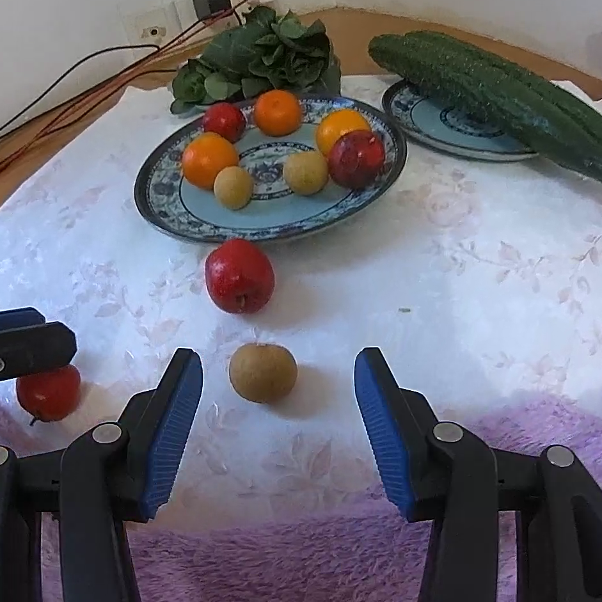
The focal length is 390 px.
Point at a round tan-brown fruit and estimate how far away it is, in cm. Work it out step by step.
Position in the image: (263, 373)
Opposite edges: (228, 371), (297, 376)
Size in the image = √((297 - 228)² + (376 - 371)²) = 69 px
Real size ≈ 2.6 cm
Depth = focal length · real size / size in the image = 390 · 2.6 / 69 = 14.7 cm
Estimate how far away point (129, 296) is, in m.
0.200
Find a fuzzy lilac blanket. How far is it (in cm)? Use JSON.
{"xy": [279, 581], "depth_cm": 7.8}
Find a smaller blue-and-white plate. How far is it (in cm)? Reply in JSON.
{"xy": [433, 126], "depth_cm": 26.6}
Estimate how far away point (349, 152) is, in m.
0.203
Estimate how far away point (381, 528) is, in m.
0.088
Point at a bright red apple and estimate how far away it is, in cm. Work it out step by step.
Position in the image: (239, 276)
Opposite edges: (239, 238), (239, 314)
Size in the image = 314 - 238 = 76 px
Real size ≈ 3.3 cm
Depth = focal length · real size / size in the image = 390 · 3.3 / 76 = 16.9 cm
